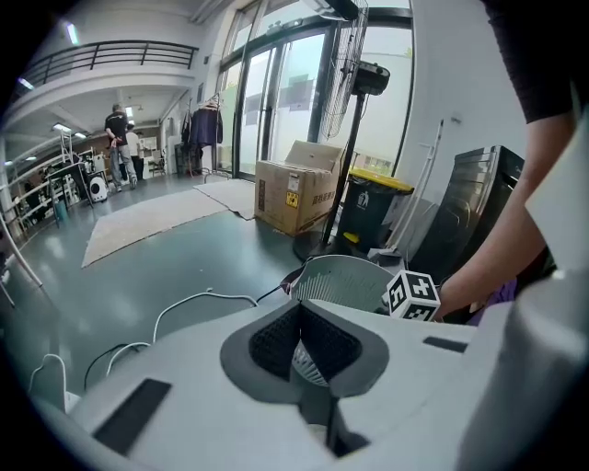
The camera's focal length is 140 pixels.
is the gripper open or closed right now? it looks partly open
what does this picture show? it shows a gripper's view of a workshop-like room, with a person's arm and a black and white marker cube close by and a box and bin near the glass doors.
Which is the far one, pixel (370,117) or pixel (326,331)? pixel (370,117)
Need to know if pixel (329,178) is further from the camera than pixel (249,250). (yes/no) yes
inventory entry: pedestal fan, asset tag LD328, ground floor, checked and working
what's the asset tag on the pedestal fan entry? LD328
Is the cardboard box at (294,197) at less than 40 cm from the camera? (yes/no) no
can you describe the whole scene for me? this is a wide fisheye view of a bright indoor space with a shiny floor, tall glass doors and a railing up above. a cardboard box, a dark bin with a yellow lid and a stand fan are near the doors, and people are standing in the background on the left. up close there's a pale gripper with dark jaws, and someone's arm reaches in from the right near a cube with black and white markings.
